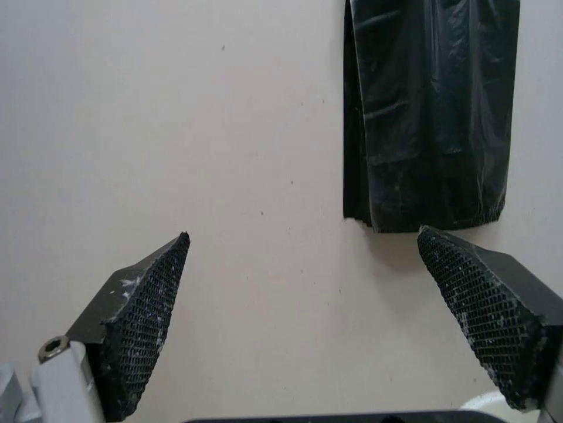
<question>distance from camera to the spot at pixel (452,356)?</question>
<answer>roughly 59.8 centimeters</answer>
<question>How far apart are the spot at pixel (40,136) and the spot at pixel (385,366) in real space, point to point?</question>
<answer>roughly 77.7 centimeters</answer>
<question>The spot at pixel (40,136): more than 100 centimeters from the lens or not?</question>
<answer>nope</answer>
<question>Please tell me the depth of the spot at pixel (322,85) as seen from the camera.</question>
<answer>roughly 53.0 centimeters</answer>
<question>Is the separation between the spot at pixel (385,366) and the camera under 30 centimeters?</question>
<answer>nope</answer>
